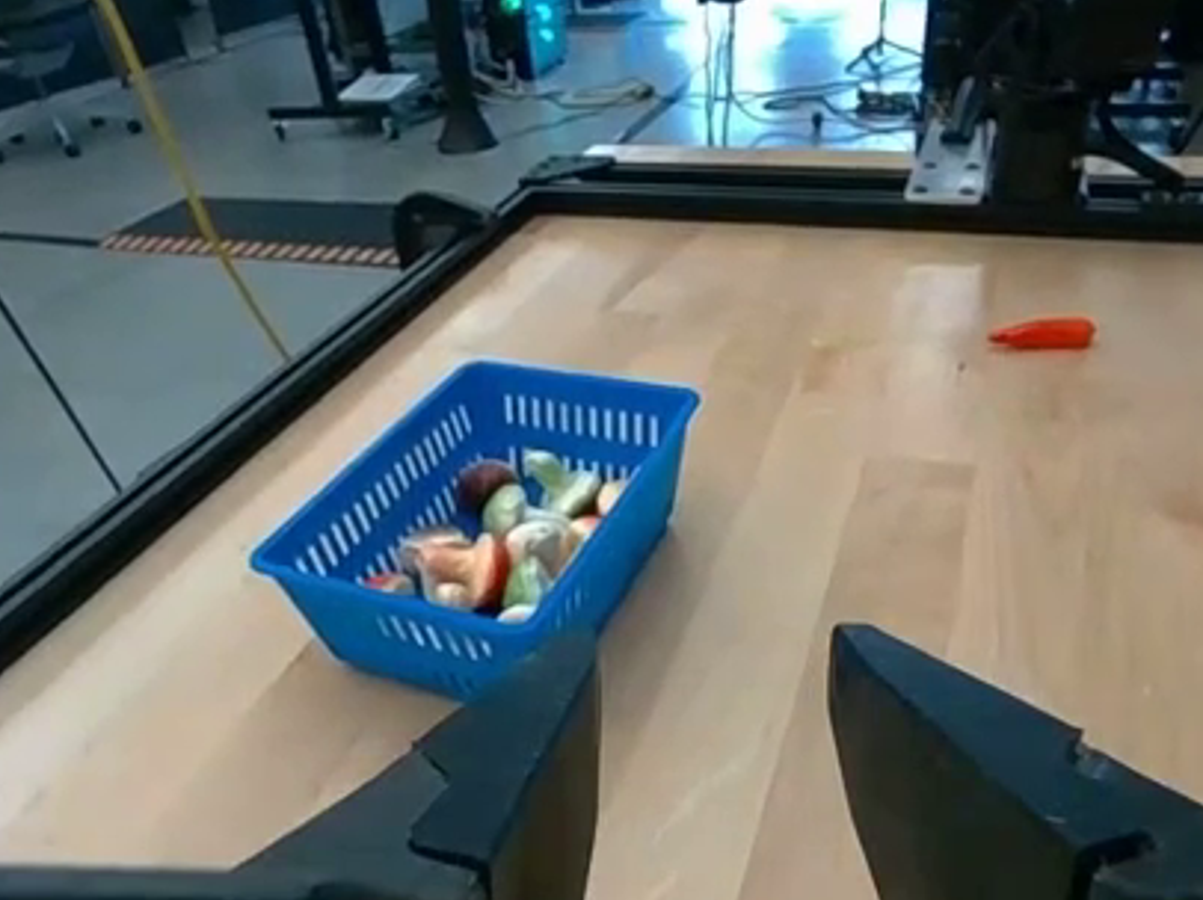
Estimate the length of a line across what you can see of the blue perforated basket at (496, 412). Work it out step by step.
True size ≈ 16.2 cm
Edges: (348, 661), (649, 385)
Apparent size = √((649 − 348)² + (661 − 385)²) = 408 px
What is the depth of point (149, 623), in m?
0.39
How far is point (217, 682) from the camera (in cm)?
36.3
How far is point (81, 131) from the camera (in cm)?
453.2
